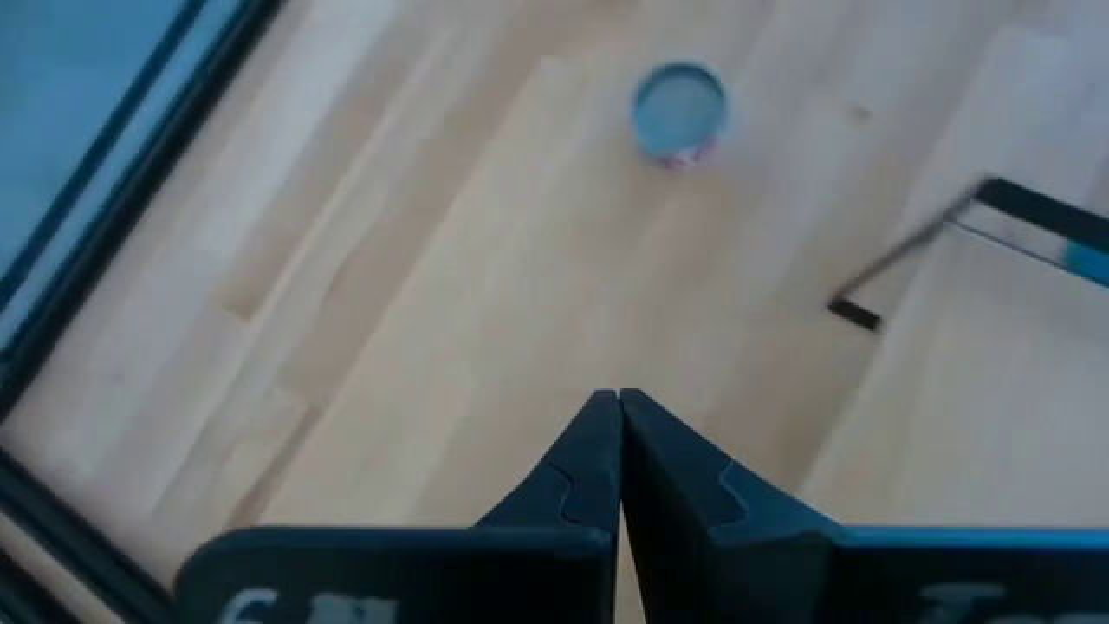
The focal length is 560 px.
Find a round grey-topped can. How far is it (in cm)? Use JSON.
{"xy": [680, 103], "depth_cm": 38.3}
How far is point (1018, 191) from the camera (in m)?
0.19
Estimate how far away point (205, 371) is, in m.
0.43
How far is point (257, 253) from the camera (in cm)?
44.5
